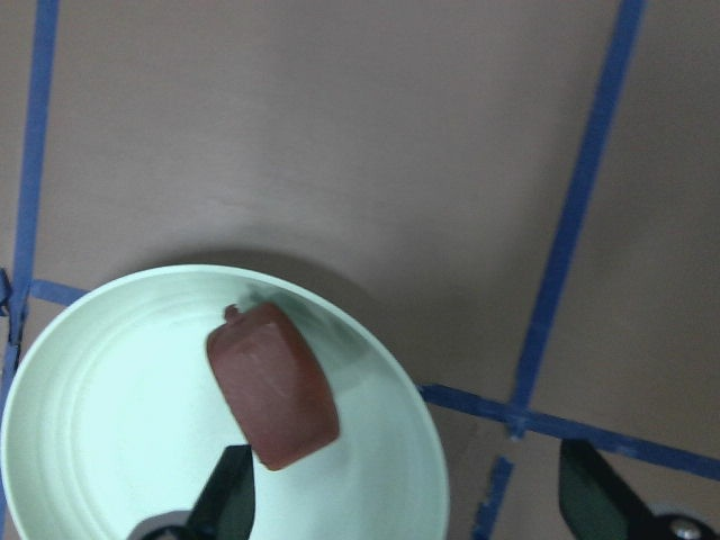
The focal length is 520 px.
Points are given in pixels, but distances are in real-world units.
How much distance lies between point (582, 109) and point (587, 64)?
0.017 meters

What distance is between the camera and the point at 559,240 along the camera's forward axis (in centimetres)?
21.9

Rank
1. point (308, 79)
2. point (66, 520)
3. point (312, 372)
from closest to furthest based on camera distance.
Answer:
point (312, 372), point (308, 79), point (66, 520)

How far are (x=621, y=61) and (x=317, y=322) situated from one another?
161 mm

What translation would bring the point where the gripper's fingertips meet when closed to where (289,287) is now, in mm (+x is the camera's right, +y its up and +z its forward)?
(-41, 51, 43)

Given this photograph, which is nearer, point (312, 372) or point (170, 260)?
point (312, 372)

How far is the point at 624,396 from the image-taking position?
0.229 meters

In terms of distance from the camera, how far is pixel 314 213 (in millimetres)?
225

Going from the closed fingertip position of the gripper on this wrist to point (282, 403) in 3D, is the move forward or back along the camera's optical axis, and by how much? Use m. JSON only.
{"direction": "forward", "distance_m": 0.035}

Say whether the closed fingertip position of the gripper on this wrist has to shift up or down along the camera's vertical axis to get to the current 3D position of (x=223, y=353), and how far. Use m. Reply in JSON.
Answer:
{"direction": "up", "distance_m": 0.027}

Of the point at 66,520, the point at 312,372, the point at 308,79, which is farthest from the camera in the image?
the point at 66,520

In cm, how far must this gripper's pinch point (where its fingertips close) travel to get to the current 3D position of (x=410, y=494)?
8.5

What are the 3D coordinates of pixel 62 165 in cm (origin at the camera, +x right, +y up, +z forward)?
(-13.3, 4.7, 23.0)

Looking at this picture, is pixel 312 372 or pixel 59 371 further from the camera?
pixel 59 371

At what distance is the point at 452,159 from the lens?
0.711ft

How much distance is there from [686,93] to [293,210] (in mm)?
166

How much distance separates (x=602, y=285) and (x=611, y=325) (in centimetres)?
1.8

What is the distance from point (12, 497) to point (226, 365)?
11.7 cm

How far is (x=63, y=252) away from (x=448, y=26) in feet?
0.637

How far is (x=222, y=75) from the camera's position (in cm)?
21.8

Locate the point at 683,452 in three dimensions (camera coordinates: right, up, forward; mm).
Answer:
(143, -81, 232)

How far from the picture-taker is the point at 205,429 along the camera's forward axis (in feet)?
0.792

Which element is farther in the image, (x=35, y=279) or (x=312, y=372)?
(x=35, y=279)

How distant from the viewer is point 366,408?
232 mm

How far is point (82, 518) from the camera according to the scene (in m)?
0.241

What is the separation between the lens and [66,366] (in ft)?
0.723

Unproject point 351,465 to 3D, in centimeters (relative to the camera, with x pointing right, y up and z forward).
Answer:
(-0.5, -8.8, 23.9)
